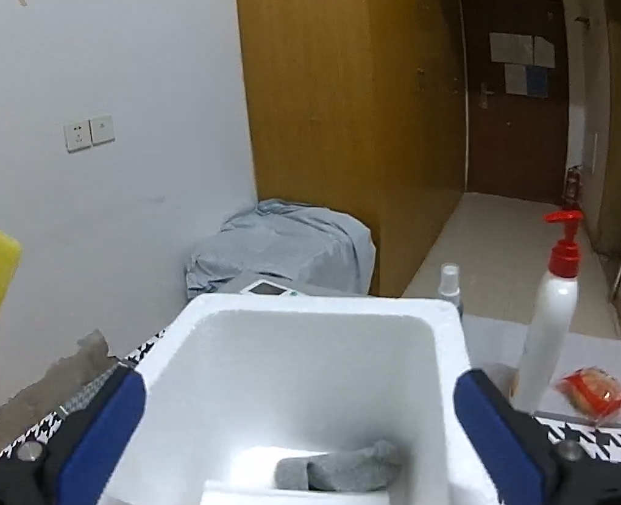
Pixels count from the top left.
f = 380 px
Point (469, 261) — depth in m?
2.25m.
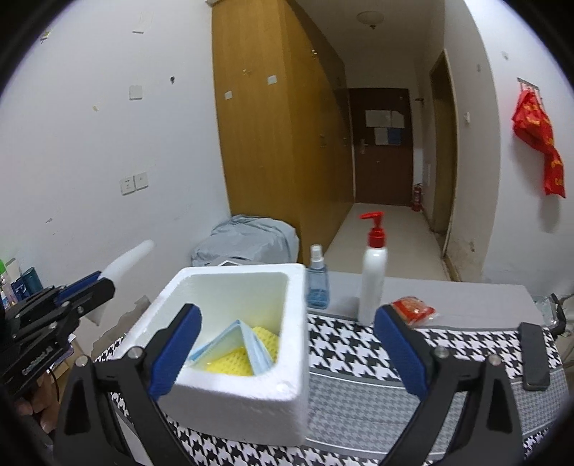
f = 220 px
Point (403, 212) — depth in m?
3.14m.
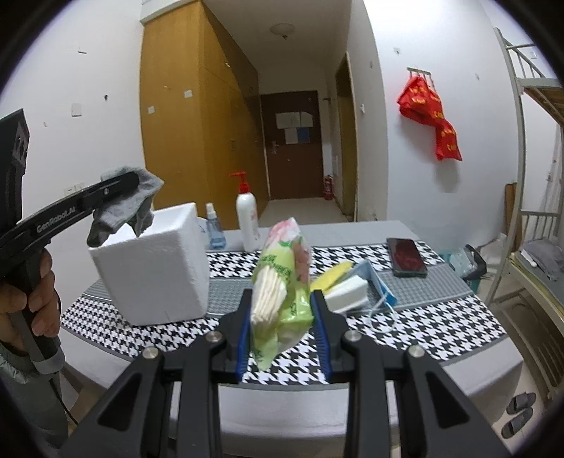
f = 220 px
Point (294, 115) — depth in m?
3.45m.
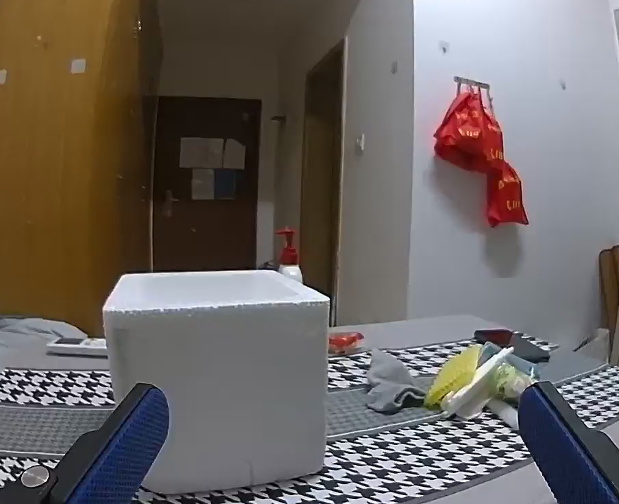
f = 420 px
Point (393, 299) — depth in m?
1.85m.
